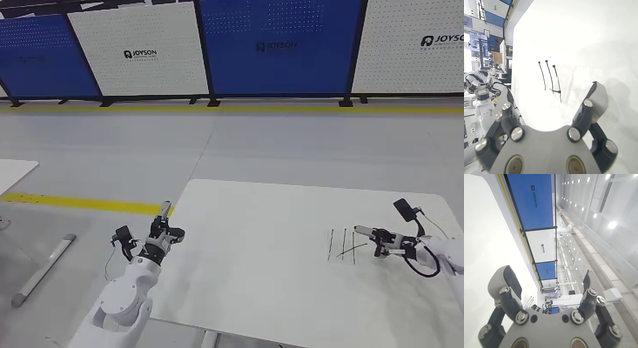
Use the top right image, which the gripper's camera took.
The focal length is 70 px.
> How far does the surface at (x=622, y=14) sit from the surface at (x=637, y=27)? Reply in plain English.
Straight-line distance, the surface at (x=637, y=27) to the surface at (x=622, y=14): 2.8 centimeters.
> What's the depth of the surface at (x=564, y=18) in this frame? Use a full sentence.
The camera is separated from the surface at (x=564, y=18) by 16.1 centimeters.
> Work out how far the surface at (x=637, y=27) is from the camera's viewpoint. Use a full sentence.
The range from the camera to the surface at (x=637, y=27) is 8.0 centimeters.
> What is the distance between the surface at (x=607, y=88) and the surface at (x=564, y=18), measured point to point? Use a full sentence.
A straight line from the surface at (x=607, y=88) to the surface at (x=564, y=18) would be 18.0 centimeters long.
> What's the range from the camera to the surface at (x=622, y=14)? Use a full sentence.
The z-distance from the camera to the surface at (x=622, y=14) is 8.8 centimeters.
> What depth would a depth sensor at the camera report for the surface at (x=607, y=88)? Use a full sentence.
The range from the camera to the surface at (x=607, y=88) is 11.1 centimeters.
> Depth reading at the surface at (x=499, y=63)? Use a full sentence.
The picture puts the surface at (x=499, y=63) at a depth of 161.2 centimeters.
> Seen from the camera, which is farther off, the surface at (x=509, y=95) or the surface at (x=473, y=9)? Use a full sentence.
Between the surface at (x=509, y=95) and the surface at (x=473, y=9), the object deeper in the scene is the surface at (x=473, y=9).
